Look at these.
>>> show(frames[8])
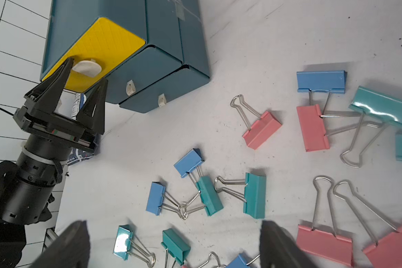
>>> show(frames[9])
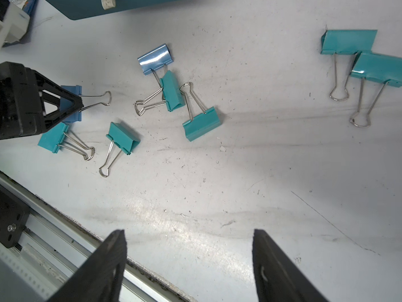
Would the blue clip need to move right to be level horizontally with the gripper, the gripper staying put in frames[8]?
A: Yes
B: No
B
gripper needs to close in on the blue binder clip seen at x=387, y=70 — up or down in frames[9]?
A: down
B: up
B
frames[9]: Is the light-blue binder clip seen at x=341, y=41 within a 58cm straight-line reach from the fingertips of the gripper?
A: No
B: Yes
B
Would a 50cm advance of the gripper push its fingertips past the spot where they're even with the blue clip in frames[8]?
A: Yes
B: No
A
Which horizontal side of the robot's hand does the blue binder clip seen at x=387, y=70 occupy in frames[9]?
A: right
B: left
A
